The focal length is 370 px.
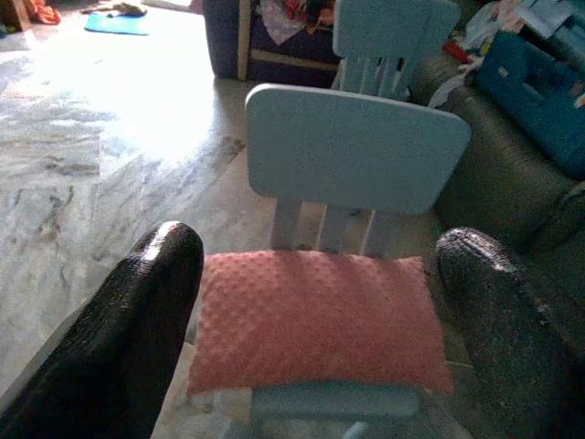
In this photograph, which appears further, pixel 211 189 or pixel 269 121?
pixel 211 189

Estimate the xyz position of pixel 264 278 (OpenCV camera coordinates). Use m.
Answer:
(-0.055, 0.098, 0.629)

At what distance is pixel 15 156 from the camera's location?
1.272 metres

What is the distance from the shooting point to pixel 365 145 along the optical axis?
0.598 meters

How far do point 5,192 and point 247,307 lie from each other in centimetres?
101.4

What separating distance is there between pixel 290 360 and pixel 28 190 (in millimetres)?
1075

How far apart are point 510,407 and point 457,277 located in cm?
2.9

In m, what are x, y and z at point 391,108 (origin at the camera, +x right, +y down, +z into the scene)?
(0.143, -0.170, 0.572)

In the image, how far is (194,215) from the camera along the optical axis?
1.212 m

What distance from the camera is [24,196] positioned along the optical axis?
3.773ft

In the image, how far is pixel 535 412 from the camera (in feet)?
0.221

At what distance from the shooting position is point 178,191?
127.9cm

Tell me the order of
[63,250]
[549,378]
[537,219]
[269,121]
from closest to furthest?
[549,378]
[269,121]
[537,219]
[63,250]

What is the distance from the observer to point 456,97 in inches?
49.78

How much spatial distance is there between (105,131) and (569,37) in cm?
151.9

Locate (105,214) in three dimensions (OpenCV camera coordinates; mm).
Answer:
(-593, -17, 1152)

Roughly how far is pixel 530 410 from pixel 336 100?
0.539 m

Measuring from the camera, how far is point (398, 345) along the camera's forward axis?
58.7cm

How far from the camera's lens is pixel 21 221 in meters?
1.079

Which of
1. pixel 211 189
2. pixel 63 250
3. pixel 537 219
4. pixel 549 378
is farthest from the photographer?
pixel 211 189

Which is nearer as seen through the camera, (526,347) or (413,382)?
(526,347)

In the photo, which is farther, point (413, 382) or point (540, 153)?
point (540, 153)

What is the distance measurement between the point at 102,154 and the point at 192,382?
1089 mm
